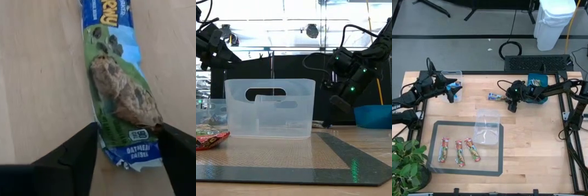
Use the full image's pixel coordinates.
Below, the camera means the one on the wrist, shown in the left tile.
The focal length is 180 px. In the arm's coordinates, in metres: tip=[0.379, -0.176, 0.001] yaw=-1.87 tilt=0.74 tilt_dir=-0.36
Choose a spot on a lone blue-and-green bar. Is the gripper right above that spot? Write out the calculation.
Lone blue-and-green bar: at (118, 81)
Spot straight below the gripper: (127, 128)
Gap right in the picture ≈ -0.008 m
Gap up in the picture ≈ 0.022 m
Picture right, in the arm's axes = (cos(yaw), sin(yaw)) = (cos(-1.87), sin(-1.87)) = (-0.295, -0.956)
Picture up, in the arm's axes = (-sin(yaw), cos(yaw)) = (0.956, -0.295)
Move = gap right · picture right + gap up · picture up = -0.008 · (-0.295, -0.956) + 0.022 · (0.956, -0.295) = (0.023, 0.001) m
Goal = tip + move = (0.379, -0.176) + (0.023, 0.001) = (0.402, -0.175) m
Length of the move = √(0.023² + 0.001²) = 0.023 m
Lined up (within 0.02 m)? 0.023 ≥ 0.02, so no
